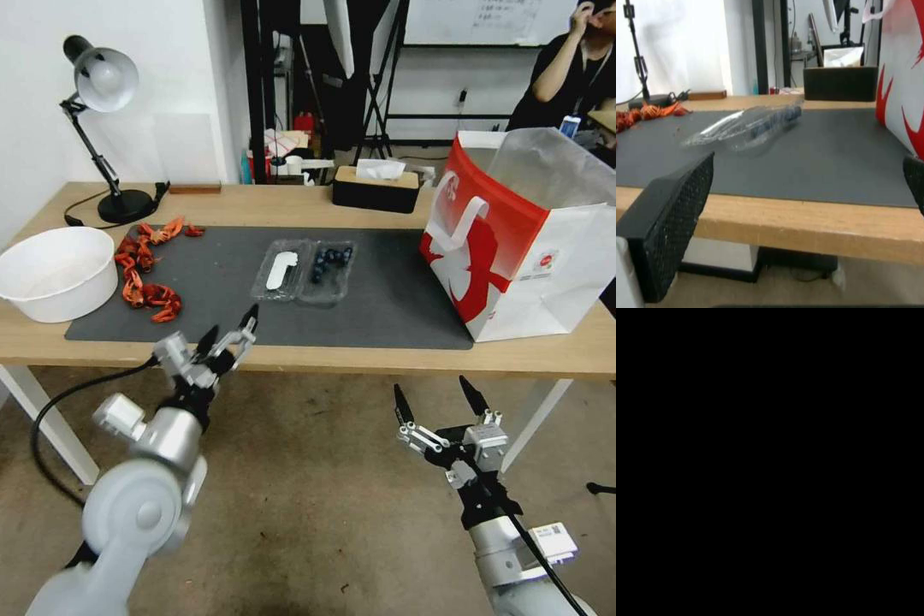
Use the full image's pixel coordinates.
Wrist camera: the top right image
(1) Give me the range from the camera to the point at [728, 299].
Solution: I'd say 1.146 meters.
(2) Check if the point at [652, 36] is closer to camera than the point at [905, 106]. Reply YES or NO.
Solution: NO
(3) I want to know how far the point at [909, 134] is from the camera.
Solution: 0.325 meters or so.
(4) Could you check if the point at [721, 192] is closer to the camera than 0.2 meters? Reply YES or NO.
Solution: NO
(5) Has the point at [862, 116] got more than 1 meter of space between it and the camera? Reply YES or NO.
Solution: NO
